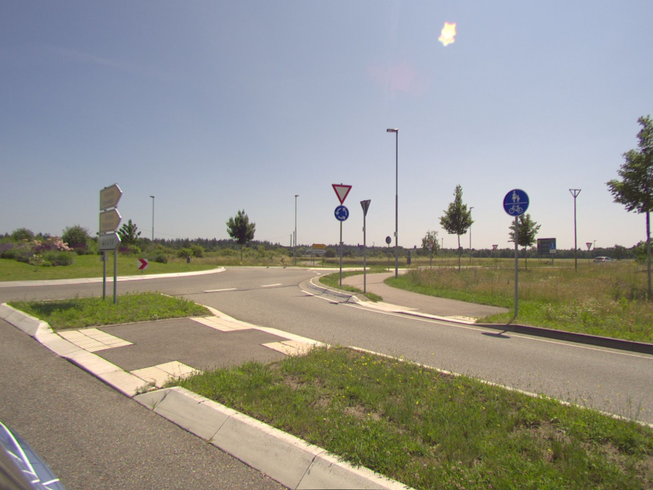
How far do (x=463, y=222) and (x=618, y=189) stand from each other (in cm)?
1201

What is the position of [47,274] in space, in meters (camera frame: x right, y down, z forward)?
(-12.64, 1.31, 18.98)

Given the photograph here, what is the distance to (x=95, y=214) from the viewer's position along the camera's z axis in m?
10.3

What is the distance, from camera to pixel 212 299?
12642mm

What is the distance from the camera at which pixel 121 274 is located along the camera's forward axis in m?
20.7

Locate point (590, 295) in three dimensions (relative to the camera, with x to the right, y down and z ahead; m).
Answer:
(7.09, 1.31, 10.70)

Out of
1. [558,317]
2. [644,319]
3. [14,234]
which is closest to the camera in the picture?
[644,319]

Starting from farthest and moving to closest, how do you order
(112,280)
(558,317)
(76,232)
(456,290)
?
(76,232), (112,280), (456,290), (558,317)

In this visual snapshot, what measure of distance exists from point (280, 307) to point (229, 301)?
1952 mm

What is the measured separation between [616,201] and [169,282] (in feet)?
58.5

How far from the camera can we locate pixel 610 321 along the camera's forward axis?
26.1 feet

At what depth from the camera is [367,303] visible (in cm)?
1200

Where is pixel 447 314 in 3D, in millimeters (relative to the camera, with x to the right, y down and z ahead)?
(3099, 1723, 10296)

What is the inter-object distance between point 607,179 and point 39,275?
73.6ft

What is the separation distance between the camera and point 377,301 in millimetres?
12444

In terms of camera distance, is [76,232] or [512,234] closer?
[76,232]

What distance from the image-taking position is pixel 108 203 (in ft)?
32.4

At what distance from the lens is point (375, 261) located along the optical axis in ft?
255

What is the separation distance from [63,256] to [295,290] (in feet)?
44.6

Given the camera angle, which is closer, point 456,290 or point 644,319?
point 644,319

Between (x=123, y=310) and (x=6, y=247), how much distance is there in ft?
62.5

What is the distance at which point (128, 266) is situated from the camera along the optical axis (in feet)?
77.5

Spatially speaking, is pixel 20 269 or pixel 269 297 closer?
pixel 269 297
